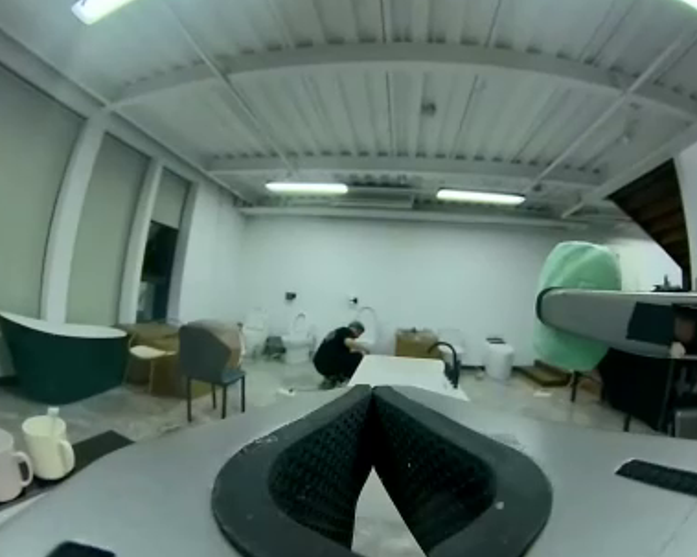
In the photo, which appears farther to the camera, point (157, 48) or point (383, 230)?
point (383, 230)

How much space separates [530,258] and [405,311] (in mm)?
2300

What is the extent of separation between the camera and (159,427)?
5.874 ft

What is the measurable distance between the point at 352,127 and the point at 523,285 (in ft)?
11.883

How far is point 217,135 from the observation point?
9.760 ft

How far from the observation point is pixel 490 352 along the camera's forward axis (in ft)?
12.542

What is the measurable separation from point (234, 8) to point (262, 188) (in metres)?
3.417

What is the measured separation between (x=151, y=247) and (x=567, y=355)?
4273 millimetres

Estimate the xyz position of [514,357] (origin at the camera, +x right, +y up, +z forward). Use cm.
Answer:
(238.6, -120.2, 364.3)

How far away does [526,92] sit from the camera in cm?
178.7

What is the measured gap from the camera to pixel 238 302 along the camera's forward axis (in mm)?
4953

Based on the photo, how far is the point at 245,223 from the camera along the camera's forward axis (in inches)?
198.52

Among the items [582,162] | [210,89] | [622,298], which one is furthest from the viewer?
[582,162]

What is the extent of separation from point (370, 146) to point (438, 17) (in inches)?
71.50

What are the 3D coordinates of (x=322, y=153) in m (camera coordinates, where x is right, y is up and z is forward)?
(-0.345, 1.601, 3.348)

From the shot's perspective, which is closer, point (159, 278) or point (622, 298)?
point (622, 298)

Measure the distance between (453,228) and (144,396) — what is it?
15.210 ft

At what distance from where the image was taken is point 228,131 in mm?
2886

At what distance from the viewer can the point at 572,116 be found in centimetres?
190.9

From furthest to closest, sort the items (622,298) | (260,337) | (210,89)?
(260,337) > (210,89) > (622,298)

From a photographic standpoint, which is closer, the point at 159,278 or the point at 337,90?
the point at 337,90

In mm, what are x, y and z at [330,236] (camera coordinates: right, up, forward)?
(-320, 727, 4746)

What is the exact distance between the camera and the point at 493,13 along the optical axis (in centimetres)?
114.2
